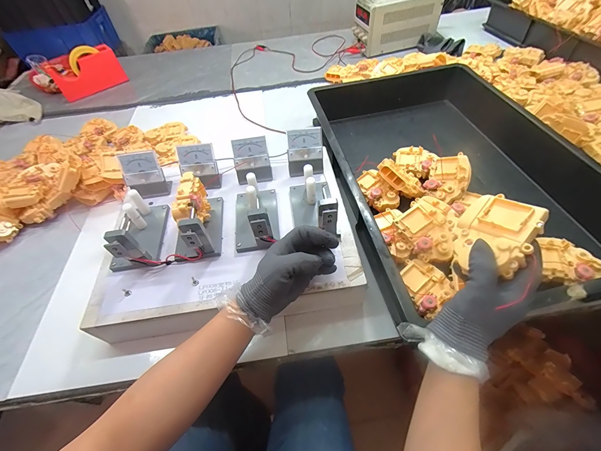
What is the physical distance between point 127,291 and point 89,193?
0.313m

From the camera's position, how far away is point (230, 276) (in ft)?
1.321

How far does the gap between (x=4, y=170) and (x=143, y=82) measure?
20.11 inches

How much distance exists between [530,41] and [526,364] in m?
1.058

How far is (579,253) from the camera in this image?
430 millimetres

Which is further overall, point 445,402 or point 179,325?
point 179,325

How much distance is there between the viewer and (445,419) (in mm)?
257

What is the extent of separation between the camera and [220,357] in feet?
1.055

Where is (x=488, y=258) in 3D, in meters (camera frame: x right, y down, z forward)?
(0.184, 0.033, 0.271)

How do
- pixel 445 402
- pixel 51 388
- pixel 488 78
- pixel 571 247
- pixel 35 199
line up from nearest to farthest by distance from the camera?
pixel 445 402
pixel 51 388
pixel 571 247
pixel 35 199
pixel 488 78

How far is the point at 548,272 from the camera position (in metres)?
0.421

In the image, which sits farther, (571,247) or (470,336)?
(571,247)

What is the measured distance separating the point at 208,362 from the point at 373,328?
24.0 centimetres

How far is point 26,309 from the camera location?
46.9 centimetres

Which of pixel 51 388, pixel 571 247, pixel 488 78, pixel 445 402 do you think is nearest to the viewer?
pixel 445 402

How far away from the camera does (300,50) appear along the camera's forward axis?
108.5 cm

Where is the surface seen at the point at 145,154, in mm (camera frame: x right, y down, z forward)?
(-261, -119, 466)

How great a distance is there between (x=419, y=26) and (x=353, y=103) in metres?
0.524

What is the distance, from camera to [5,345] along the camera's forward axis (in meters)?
0.428

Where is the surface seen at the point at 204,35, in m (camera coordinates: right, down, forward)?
(-0.821, -1.618, 2.360)

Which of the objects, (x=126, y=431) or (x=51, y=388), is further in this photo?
(x=51, y=388)

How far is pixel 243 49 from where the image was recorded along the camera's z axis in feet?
3.697

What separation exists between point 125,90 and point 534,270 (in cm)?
116.6
